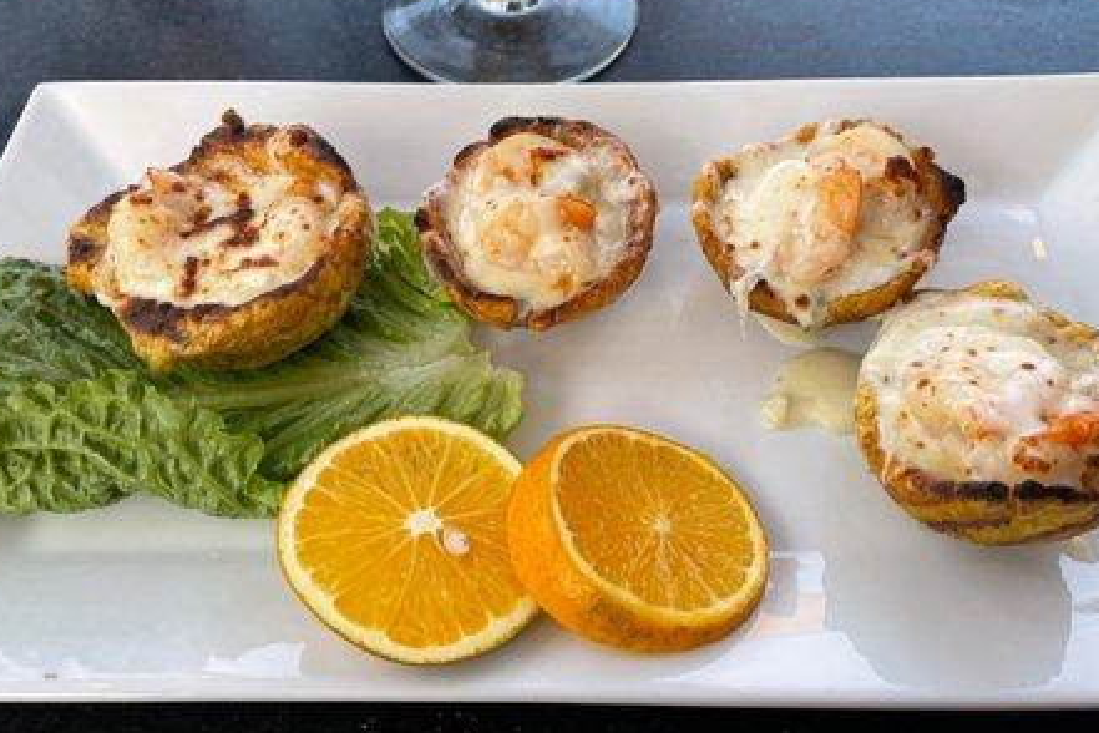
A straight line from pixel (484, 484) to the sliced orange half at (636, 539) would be 44mm long.
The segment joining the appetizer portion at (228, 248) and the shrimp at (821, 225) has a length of 166mm.
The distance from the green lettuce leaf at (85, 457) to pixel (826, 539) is 197mm.
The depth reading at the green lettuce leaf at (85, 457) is 483mm.
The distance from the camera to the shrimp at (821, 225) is 508mm.
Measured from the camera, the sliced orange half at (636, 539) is 457mm away.
